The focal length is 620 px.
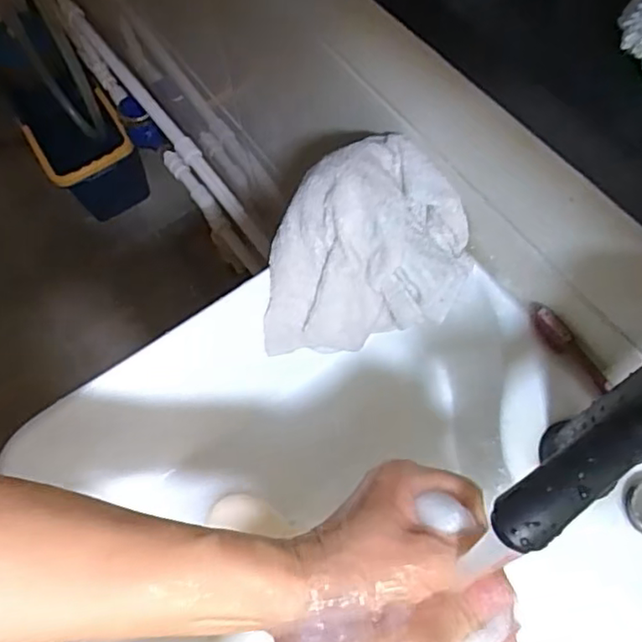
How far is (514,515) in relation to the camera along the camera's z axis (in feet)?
0.899

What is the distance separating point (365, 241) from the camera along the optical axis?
458 mm

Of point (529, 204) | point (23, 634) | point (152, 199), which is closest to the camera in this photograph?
point (23, 634)

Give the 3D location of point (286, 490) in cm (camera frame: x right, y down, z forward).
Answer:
(-2.9, 14.3, 52.7)

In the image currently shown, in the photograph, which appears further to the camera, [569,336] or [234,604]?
[569,336]

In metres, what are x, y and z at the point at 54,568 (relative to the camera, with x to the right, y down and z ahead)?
(-0.123, 0.114, 0.292)

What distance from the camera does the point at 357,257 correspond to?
0.460 metres

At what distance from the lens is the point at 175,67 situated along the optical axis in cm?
126.4

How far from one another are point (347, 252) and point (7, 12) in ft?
4.654

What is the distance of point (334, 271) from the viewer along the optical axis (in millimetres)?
456

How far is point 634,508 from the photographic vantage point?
378mm

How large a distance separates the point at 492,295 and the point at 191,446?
26.9cm

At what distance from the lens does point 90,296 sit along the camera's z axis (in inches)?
66.65

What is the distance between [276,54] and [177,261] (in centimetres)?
61.3

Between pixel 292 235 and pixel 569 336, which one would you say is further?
pixel 292 235

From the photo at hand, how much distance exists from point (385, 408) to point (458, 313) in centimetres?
10.0

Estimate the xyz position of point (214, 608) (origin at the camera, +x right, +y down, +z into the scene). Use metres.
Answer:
(-0.052, 0.140, 0.308)

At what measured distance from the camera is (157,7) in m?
1.387

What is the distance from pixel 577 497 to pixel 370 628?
120mm

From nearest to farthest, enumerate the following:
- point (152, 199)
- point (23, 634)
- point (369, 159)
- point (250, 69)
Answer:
1. point (23, 634)
2. point (369, 159)
3. point (250, 69)
4. point (152, 199)

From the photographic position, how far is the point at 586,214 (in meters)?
0.342

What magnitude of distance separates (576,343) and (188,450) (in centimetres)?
31.2

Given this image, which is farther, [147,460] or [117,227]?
[117,227]
